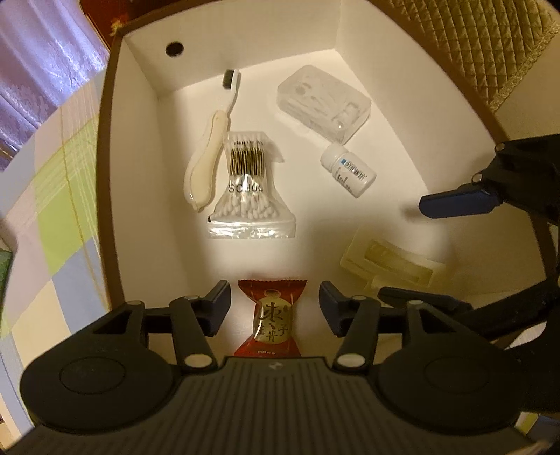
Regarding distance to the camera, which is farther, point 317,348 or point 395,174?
point 395,174

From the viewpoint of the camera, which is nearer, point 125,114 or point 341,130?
point 125,114

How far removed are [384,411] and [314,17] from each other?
334 mm

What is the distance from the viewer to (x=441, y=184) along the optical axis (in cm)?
20.1

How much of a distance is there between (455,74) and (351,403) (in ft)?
0.675

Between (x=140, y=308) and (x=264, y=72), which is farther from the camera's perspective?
(x=264, y=72)

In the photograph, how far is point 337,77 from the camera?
27.0 cm

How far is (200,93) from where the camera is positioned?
0.270m

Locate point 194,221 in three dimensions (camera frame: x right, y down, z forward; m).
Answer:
(-0.073, -0.002, 0.226)

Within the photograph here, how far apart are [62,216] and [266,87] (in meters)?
0.289

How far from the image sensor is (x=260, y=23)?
0.222m

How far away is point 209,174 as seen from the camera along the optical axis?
22.8 centimetres

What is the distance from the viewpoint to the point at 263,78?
0.896 ft

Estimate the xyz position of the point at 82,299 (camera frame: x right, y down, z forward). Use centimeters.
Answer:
(-20.4, 8.1, 21.2)

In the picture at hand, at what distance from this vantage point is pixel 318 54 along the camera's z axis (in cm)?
28.2

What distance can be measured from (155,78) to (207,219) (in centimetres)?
18.2

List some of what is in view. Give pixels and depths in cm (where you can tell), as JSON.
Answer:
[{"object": "toothbrush", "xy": [207, 158], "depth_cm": 23.0}, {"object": "cream plastic clip", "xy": [392, 266], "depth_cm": 18.2}, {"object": "quilted cover", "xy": [473, 46]}, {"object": "red snack packet", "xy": [270, 322], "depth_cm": 17.4}, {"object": "checked cloth", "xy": [53, 210], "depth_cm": 24.3}, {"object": "small white bottle", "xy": [348, 170], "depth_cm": 20.7}]

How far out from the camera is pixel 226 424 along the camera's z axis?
0.038 meters
